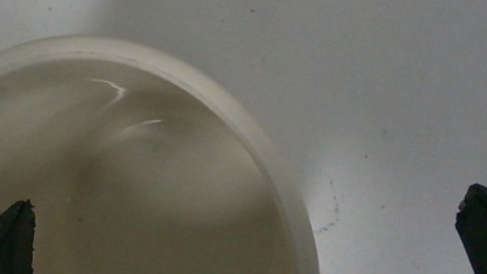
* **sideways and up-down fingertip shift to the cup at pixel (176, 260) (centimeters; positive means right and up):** -1, -7
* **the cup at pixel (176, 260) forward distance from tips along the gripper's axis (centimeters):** 5
